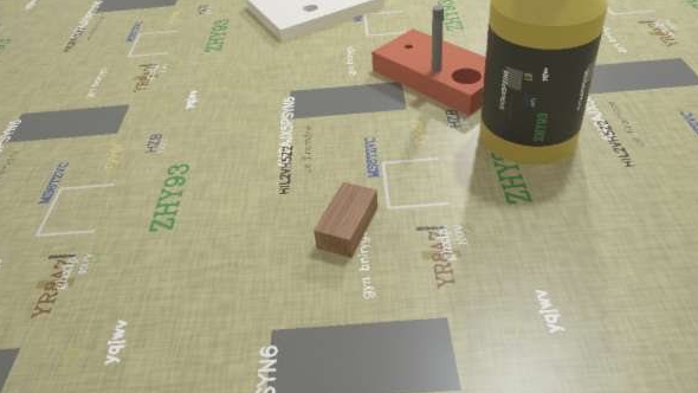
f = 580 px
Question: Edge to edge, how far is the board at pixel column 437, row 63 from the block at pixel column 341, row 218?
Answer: roughly 10.9 centimeters

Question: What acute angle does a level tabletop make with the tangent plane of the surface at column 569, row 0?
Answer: roughly 56 deg

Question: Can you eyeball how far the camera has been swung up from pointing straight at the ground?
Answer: roughly 46 deg

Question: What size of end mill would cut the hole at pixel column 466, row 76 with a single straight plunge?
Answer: roughly 2.2 centimeters

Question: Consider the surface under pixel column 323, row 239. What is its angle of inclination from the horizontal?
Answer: roughly 89 deg

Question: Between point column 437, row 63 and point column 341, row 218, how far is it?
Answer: roughly 15.6 centimeters

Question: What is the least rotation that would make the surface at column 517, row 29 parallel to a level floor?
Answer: roughly 90 deg

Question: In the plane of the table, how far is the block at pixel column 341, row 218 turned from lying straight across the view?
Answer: roughly 67 deg

